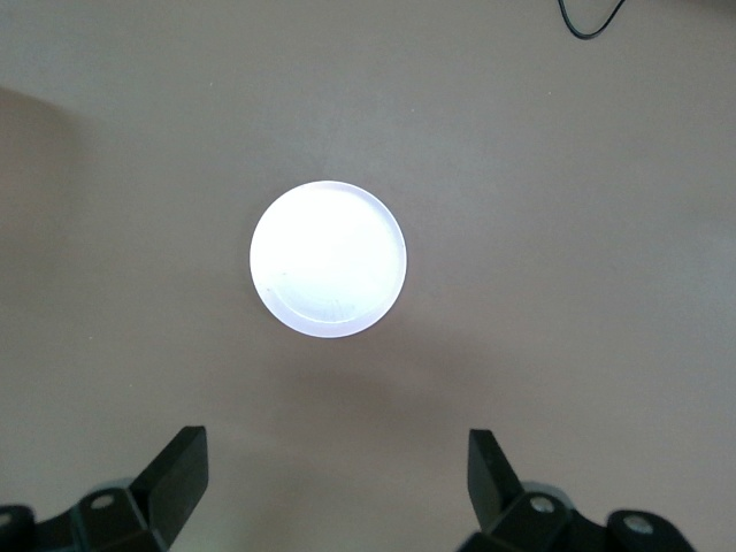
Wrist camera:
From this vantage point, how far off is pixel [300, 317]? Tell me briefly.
Somewhere near 0.547 m.
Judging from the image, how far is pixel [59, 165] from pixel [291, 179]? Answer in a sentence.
My estimate is 0.288 m.
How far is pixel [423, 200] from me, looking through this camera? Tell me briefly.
0.533 m.
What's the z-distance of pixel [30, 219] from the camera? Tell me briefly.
About 0.550 m.
